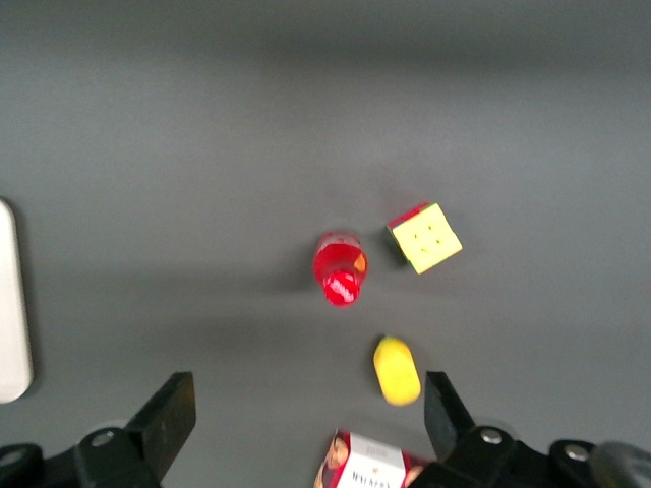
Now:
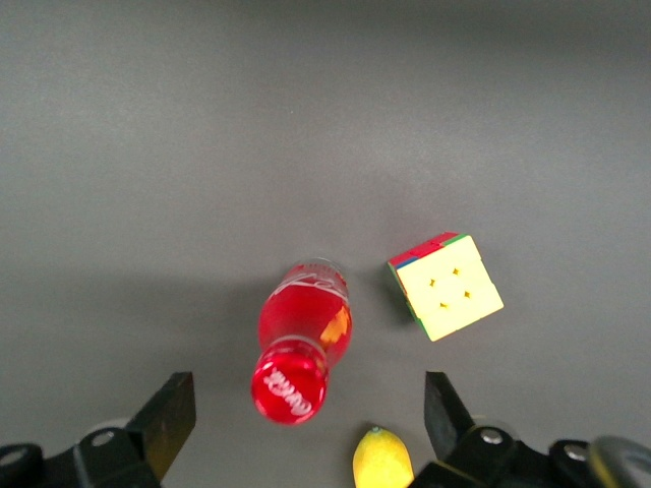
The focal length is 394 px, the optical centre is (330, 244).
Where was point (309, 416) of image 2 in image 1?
[351, 301]
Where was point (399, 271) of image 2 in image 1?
[393, 231]
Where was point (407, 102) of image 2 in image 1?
[391, 115]
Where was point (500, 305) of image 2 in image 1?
[460, 247]
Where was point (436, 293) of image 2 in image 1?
[418, 242]
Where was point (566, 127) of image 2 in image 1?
[501, 123]
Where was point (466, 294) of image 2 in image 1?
[437, 241]
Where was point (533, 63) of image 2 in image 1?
[476, 80]
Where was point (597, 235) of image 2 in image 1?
[528, 195]
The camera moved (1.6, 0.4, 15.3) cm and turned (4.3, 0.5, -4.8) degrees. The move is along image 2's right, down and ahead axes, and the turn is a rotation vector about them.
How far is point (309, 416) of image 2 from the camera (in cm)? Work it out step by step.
In image 1: (351, 301)
Lens distortion: small
With the camera's turn undone = (351, 301) rotated by (-4.3, -0.5, 4.8) degrees = (342, 333)
Disparity in y = 333 - 416 = -83 px
Pixels from centre = 333 - 244 = 89 px
Depth = (focal length * move down - pixels from centre * move ahead) / disparity = (394 * 0.4 - 89 * 15.3) / (-83) = (157.6 - 1361.7) / (-83) = -1204.1 / (-83) = 14.5 cm
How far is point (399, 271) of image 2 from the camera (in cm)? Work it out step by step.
In image 1: (393, 231)
Lens distortion: small
With the camera's turn undone = (393, 231) rotated by (-4.3, -0.5, 4.8) degrees = (389, 266)
Disparity in x = 389 - 399 = -10 px
Pixels from centre = 389 - 330 = 59 px
Depth = (focal length * move right - pixels from centre * move ahead) / disparity = (394 * 1.6 - 59 * 15.3) / (-10) = (630.4 - 902.7) / (-10) = -272.3 / (-10) = 27.2 cm
